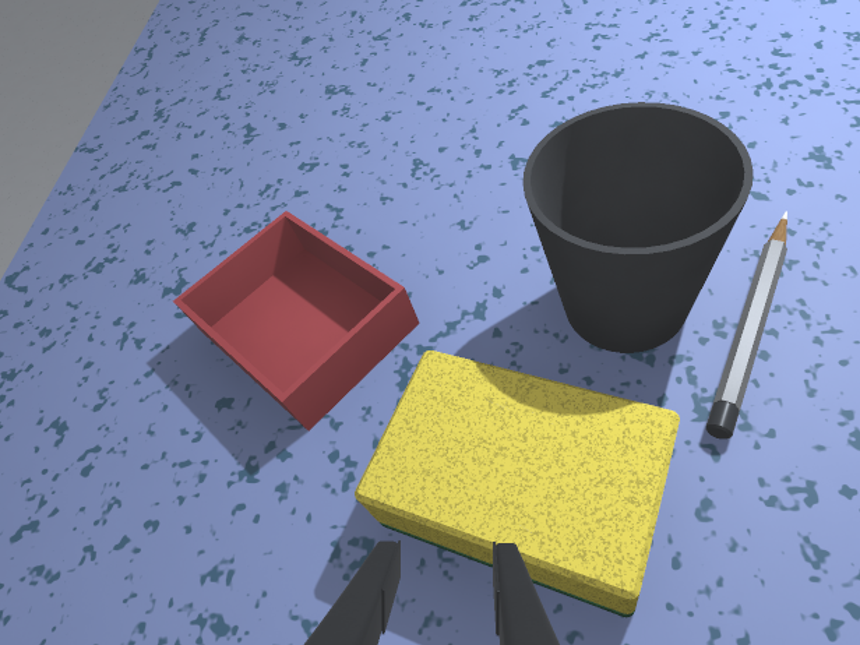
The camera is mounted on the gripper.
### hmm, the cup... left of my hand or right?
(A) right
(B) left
(A)

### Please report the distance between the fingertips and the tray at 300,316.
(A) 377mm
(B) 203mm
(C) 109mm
(B)

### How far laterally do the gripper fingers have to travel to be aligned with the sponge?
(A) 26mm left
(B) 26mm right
(B)

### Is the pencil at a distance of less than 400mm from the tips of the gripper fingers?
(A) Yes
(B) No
(A)

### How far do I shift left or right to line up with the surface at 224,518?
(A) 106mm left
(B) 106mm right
(A)

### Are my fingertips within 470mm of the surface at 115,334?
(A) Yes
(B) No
(A)

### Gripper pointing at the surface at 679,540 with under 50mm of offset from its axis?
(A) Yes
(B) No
(B)

